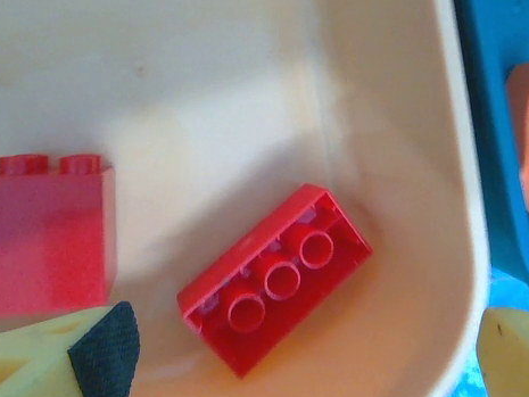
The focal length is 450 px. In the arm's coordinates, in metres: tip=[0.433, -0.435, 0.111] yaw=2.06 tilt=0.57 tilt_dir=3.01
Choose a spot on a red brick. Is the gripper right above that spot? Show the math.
Red brick: at (275, 278)
Where the gripper would land: (241, 270)
Offset right in the picture: about 0.012 m
Offset up in the picture: about -0.003 m
Picture right, in the arm's axes = (cos(yaw), sin(yaw)) = (cos(2.06), sin(2.06)) = (-0.470, 0.883)
Picture up, in the arm's axes = (-sin(yaw), cos(yaw)) = (-0.883, -0.470)
Move = offset right * picture right + offset up * picture up = 0.012 * (-0.470, 0.883) + (-0.003) * (-0.883, -0.470) = (-0.003, 0.012) m
Goal = tip + move = (0.433, -0.435) + (-0.003, 0.012) = (0.430, -0.423) m
Distance to move = sqrt((-0.003)^2 + 0.012^2) = 0.012 m
Lined up (within 0.02 m)? 0.012 < 0.02, so yes
